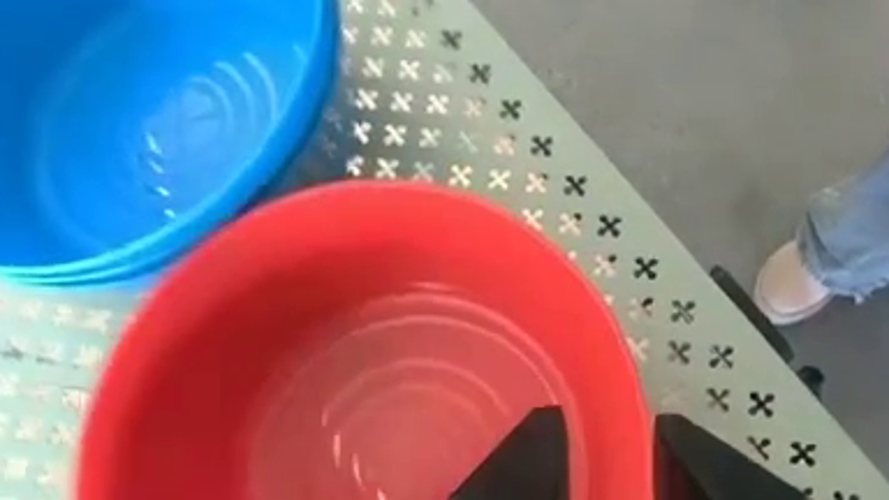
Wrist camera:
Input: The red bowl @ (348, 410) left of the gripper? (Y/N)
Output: Y
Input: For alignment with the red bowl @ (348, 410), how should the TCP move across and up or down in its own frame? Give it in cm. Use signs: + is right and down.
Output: [-6.3, 3.6]
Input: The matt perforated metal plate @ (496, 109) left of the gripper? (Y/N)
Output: Y
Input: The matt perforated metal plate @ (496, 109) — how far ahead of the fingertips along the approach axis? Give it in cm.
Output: 13.5
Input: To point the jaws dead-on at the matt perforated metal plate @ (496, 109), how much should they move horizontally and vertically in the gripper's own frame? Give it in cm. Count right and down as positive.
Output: [-2.7, -3.6]
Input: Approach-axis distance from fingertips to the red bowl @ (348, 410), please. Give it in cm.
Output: 7.9
